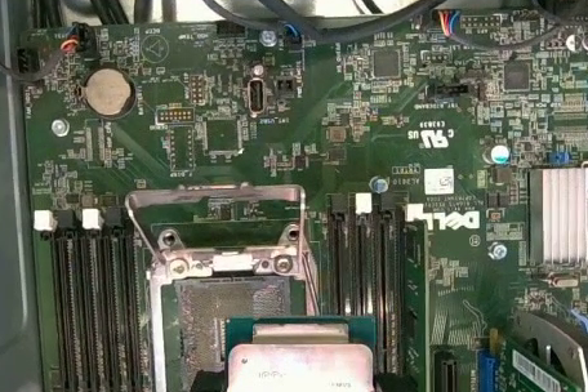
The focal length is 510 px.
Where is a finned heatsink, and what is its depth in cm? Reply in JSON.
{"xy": [587, 209], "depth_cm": 22.4}
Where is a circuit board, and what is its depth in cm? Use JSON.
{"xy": [390, 125], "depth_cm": 23.1}
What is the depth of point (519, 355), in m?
0.20
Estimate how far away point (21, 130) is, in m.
0.23
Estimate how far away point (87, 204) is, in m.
0.23
